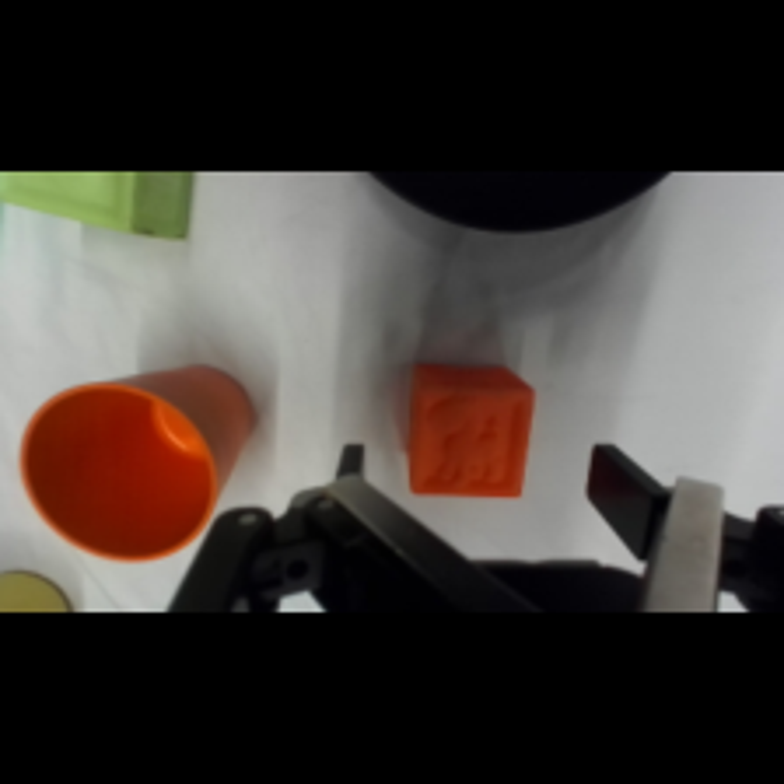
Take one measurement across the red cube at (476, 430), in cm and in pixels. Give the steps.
Physical size ~ 5.5 cm
Opposite edges: (407, 430), (530, 430)
Apparent size = 530 - 407 = 123 px
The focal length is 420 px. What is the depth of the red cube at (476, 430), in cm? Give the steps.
Depth = focal length * physical size / apparent size = 420 * 5.5 / 123 = 18.8 cm
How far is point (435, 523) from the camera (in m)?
0.260
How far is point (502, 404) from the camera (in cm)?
18.5
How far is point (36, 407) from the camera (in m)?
0.241
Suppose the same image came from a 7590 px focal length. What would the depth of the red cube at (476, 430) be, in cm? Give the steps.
Depth = focal length * physical size / apparent size = 7590 * 5.5 / 123 = 339.4 cm
